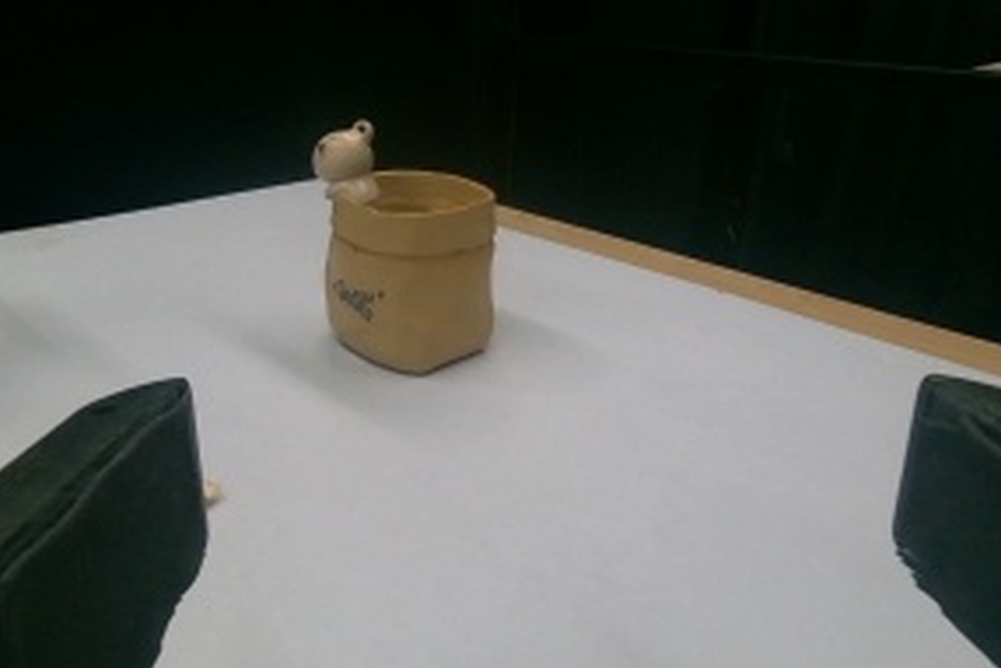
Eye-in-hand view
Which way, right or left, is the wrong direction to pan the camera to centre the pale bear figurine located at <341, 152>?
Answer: Right.
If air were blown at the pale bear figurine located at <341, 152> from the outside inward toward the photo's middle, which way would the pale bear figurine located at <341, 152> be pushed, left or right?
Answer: Right.
